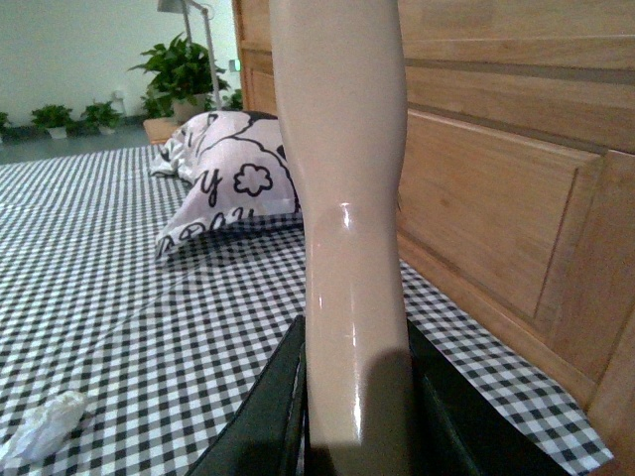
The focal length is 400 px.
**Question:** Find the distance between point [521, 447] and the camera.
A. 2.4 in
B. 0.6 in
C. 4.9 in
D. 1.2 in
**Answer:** A

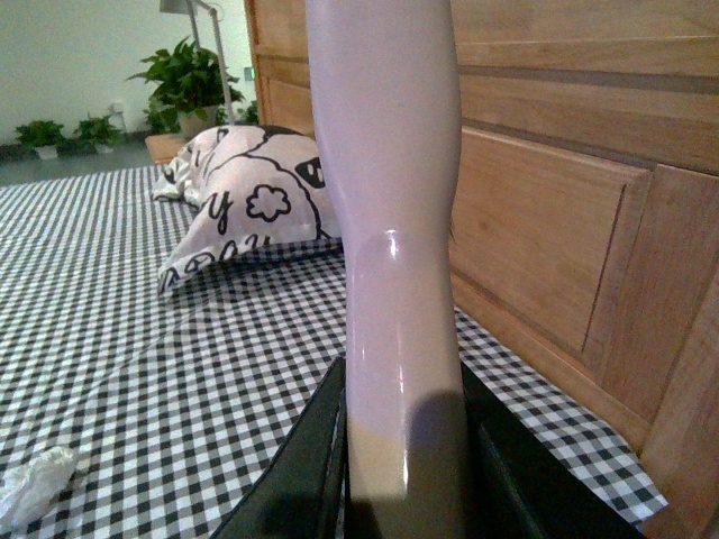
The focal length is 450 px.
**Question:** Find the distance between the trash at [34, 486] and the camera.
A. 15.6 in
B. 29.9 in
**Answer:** A

